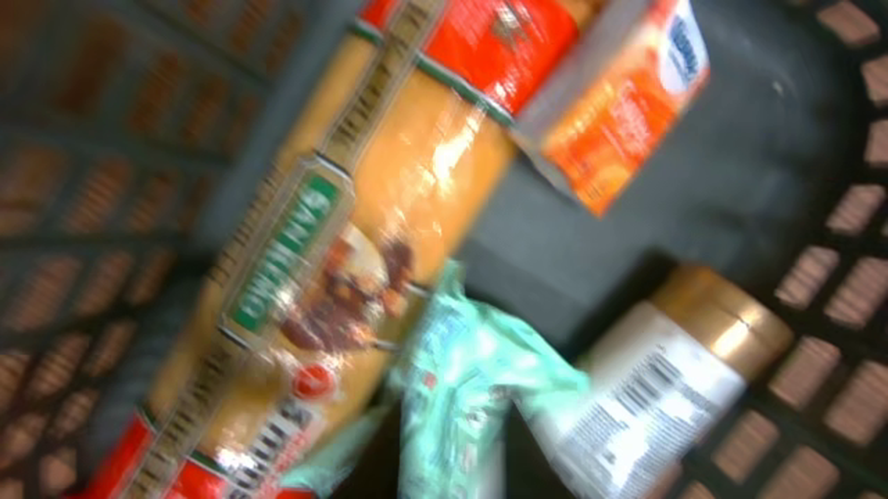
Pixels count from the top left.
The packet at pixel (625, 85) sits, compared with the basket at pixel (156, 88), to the right in the photo.
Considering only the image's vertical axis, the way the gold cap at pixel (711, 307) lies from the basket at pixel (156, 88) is down.
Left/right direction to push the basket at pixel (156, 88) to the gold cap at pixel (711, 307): right.
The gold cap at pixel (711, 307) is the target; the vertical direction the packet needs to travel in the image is down.
